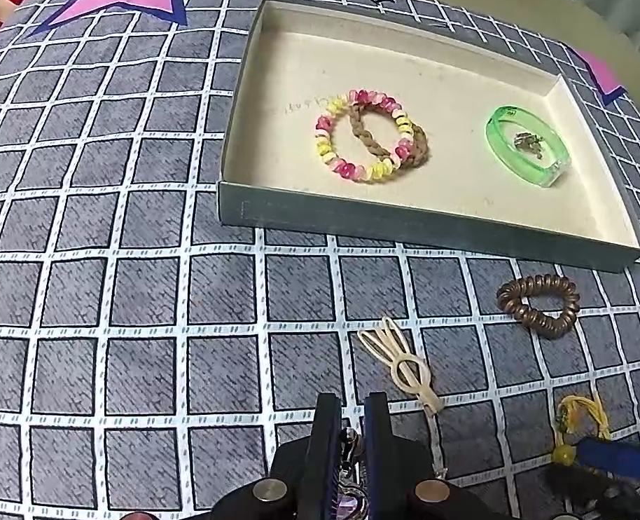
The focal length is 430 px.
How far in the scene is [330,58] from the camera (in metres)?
0.323

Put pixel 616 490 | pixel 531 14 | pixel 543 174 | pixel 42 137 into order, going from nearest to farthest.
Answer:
pixel 616 490, pixel 42 137, pixel 543 174, pixel 531 14

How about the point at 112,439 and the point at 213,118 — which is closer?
the point at 112,439

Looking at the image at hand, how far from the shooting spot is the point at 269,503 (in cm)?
7.3

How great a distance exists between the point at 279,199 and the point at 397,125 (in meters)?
0.129

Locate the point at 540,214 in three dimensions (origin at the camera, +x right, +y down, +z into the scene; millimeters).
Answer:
(158, -35, 283)

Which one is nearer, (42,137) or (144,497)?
(144,497)

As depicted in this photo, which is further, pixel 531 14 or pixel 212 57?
pixel 531 14

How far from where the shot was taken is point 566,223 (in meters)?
0.287

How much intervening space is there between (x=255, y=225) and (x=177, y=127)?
3.65 inches

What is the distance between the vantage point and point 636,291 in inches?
10.74

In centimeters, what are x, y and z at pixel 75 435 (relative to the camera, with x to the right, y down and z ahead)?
(-11.2, 7.6, 16.1)

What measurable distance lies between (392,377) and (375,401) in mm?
91

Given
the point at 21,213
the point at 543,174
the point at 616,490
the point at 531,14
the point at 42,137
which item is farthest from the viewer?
the point at 531,14

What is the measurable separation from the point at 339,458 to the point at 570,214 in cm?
28.5

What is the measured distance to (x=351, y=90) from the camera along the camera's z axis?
0.917 feet

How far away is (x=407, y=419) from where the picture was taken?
0.195 metres

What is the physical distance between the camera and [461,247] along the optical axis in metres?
0.250

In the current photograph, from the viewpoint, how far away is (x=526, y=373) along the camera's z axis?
8.62 inches

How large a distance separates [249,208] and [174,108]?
111mm

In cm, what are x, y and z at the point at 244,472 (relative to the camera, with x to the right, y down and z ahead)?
(-3.4, 9.2, 17.0)

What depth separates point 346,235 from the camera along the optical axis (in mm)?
241

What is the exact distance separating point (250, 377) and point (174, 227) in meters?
0.091
